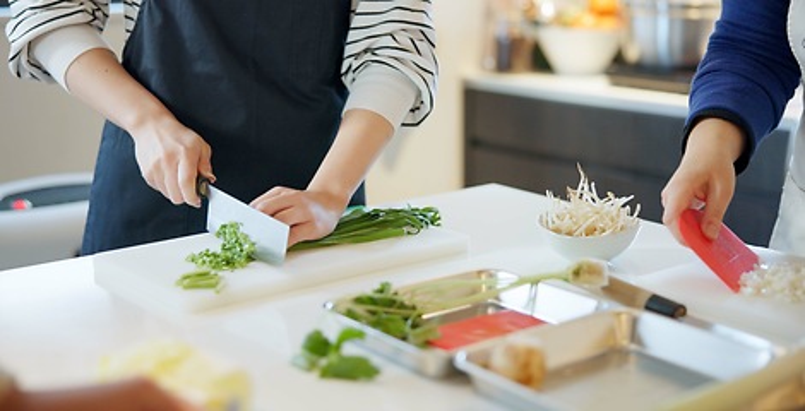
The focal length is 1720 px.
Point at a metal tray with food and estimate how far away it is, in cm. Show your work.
Position in the image: (459, 314)
Opposite edges: (343, 324), (607, 303)
Span in the image = sqrt((607 - 343)**2 + (324 - 303)**2) = 265 px
Actual span ~ 29.1 cm
Depth = focal length * actual span / span in the image = 1720 * 29.1 / 265 = 188.9 cm
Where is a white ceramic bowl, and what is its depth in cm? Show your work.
Position in the image: (590, 244)
Opposite edges: (547, 242), (631, 244)
Span in the image = sqrt((631 - 547)**2 + (244 - 242)**2) = 84 px
Actual span ~ 10.1 cm
Depth = focal length * actual span / span in the image = 1720 * 10.1 / 84 = 206.8 cm
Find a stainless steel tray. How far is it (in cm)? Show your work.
Position in the image: (507, 300)
Opposite edges: (357, 341), (607, 303)
Span in the image = sqrt((607 - 357)**2 + (341 - 303)**2) = 253 px
Actual span ~ 27.8 cm
Depth = focal length * actual span / span in the image = 1720 * 27.8 / 253 = 189.0 cm
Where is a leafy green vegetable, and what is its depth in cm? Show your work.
Position in the image: (447, 295)
Opposite edges: (341, 312), (605, 268)
Span in the image = sqrt((605 - 341)**2 + (312 - 268)**2) = 268 px
Actual span ~ 28.7 cm
Depth = focal length * actual span / span in the image = 1720 * 28.7 / 268 = 184.2 cm
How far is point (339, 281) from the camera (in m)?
2.051
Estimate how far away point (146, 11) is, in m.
2.368
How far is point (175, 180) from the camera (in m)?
2.121
